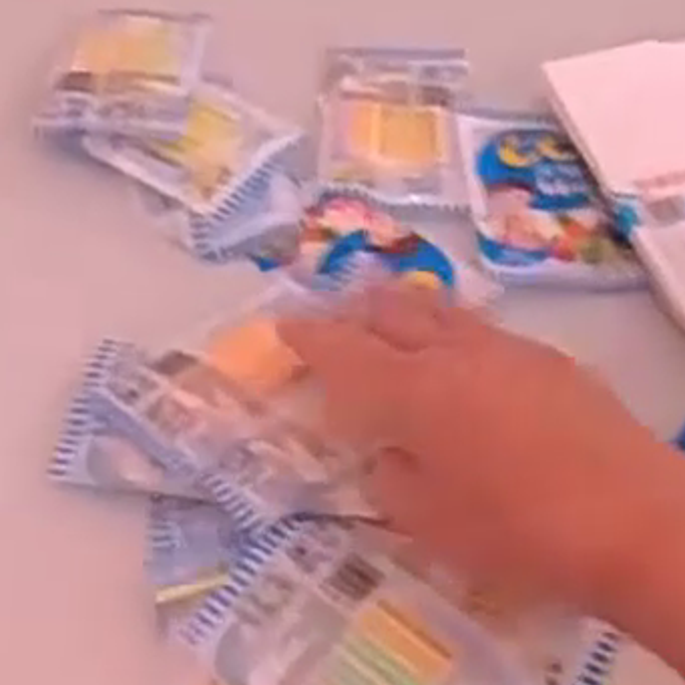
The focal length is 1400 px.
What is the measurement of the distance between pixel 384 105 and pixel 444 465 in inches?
9.86

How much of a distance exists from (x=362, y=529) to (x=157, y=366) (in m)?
0.102

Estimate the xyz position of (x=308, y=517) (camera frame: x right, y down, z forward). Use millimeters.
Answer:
(-11, 57, 456)

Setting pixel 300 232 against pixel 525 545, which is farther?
pixel 300 232

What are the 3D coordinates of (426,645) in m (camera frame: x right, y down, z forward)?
(0.026, 0.093, 0.427)

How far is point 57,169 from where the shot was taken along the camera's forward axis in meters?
0.654

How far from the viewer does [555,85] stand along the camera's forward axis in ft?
1.995

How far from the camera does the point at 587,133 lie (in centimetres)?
59.1

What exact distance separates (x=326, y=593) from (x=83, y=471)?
0.104 m

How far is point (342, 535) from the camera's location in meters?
0.452

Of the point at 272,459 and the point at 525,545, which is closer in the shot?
the point at 525,545

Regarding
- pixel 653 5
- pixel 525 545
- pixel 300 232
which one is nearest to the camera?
pixel 525 545

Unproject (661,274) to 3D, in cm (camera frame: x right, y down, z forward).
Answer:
(12.3, -2.6, 54.4)

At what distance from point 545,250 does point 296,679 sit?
0.729 feet

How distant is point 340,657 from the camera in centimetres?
42.3

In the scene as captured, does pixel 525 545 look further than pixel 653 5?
No

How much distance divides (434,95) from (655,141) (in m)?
0.097

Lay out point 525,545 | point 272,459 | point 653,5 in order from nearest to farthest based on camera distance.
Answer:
point 525,545 → point 272,459 → point 653,5

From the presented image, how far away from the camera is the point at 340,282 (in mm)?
546

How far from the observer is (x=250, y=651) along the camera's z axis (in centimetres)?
42.5

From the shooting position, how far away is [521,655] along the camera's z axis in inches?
17.06

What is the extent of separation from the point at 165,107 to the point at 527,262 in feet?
0.543

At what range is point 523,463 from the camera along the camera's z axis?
38.5 centimetres
